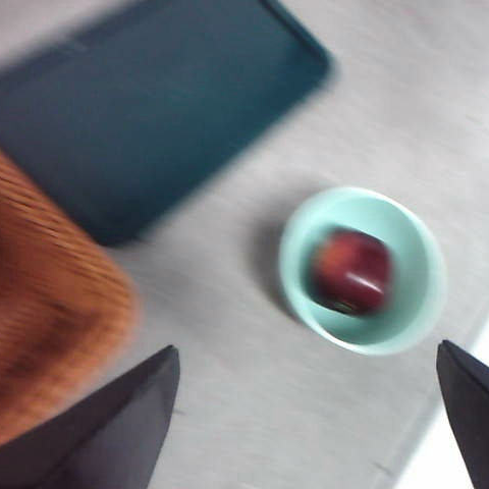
[request] Measure the gap from the fingertips to the brown wicker basket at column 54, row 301.
(1) 9.3 in
(2) 5.2 in
[reply] (1)
[request] I need to center on the bowl at column 387, row 331. Shift left or right?
(1) right
(2) left
[reply] (1)
